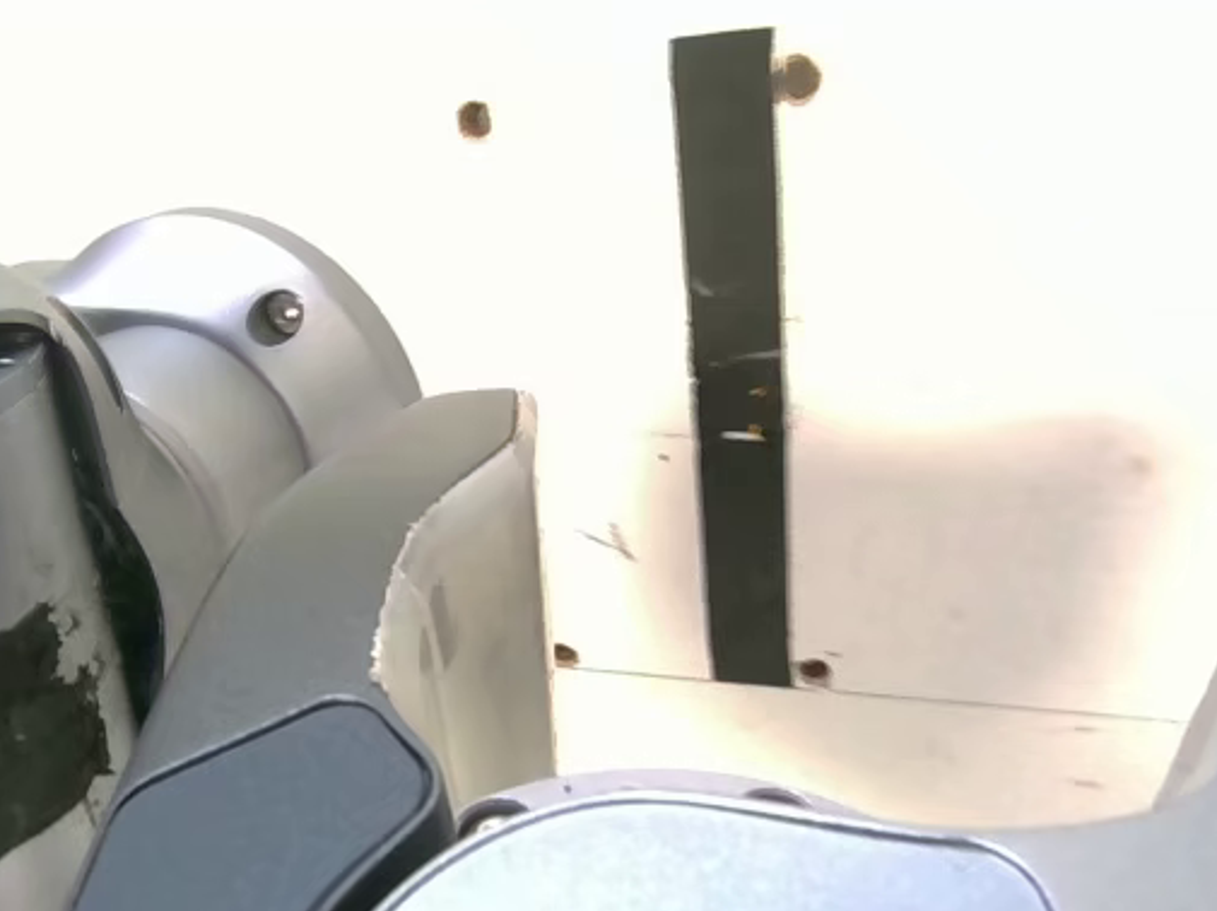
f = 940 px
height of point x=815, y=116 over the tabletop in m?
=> Its height is 0.000 metres.
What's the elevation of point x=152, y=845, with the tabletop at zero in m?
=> Its height is 0.158 metres.
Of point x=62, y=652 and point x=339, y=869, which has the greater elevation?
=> Point x=339, y=869 is higher.
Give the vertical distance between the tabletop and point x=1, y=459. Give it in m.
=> It's 0.101 metres up.
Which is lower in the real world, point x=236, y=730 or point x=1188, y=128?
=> It's point x=1188, y=128.
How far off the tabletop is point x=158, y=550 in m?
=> Its height is 0.077 metres.
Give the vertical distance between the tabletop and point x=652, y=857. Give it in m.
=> It's 0.154 metres up.
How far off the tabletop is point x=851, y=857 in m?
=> It's 0.151 metres up.
